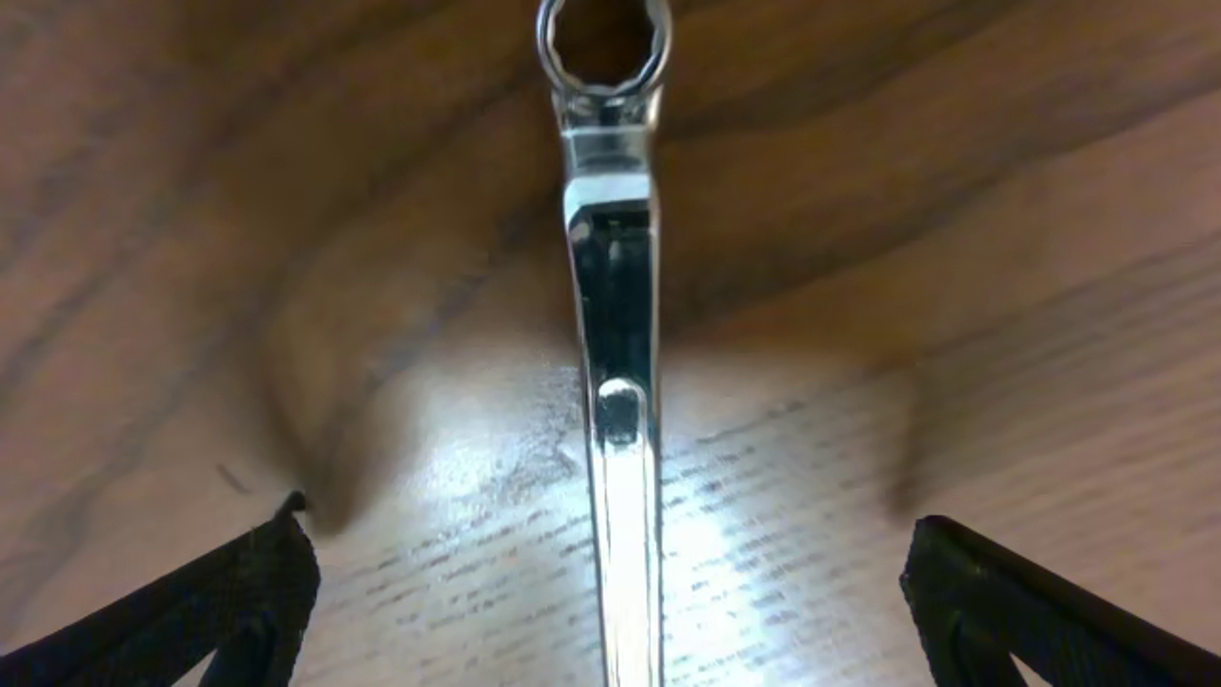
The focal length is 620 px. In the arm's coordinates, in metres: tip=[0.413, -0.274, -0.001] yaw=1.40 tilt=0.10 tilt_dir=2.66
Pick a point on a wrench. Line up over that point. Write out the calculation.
Wrench: pixel (611, 384)
Going straight down, the gripper lands at: (603, 550)
Gap right in the image: about 0.002 m
Gap up in the image: about 0.029 m
Image right, in the arm's axes = (cos(yaw), sin(yaw)) = (cos(1.40), sin(1.40)) = (0.170, 0.985)
Image up, in the arm's axes = (-sin(yaw), cos(yaw)) = (-0.985, 0.170)
Move = gap right * image right + gap up * image up = 0.002 * (0.170, 0.985) + 0.029 * (-0.985, 0.170) = (-0.028, 0.007) m
Target = tip + move = (0.413, -0.274) + (-0.028, 0.007) = (0.385, -0.267) m
Length of the move = sqrt((-0.028)^2 + 0.007^2) = 0.029 m
Lined up already (within 0.02 m)? 0.029 >= 0.02, so no
